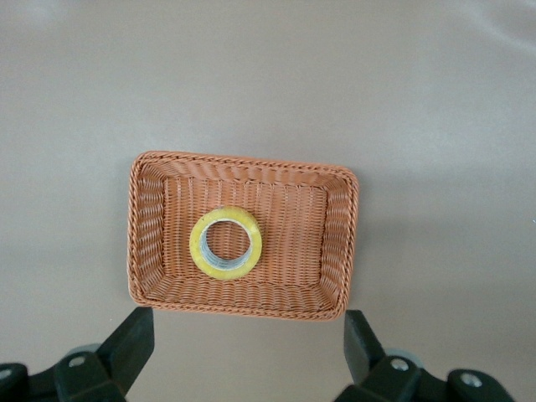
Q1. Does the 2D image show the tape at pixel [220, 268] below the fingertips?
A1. no

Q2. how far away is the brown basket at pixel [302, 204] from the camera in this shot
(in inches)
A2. 21.6 inches

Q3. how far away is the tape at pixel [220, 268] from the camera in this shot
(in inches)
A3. 20.2 inches

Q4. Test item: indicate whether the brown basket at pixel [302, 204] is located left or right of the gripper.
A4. right

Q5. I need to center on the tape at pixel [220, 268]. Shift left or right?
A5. left

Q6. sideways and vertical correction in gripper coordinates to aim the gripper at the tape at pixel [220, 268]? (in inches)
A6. left by 2.7 inches, down by 2.7 inches

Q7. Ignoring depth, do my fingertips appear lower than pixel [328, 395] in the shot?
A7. no

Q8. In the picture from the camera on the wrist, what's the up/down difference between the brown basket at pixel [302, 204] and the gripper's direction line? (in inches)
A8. up by 1.1 inches

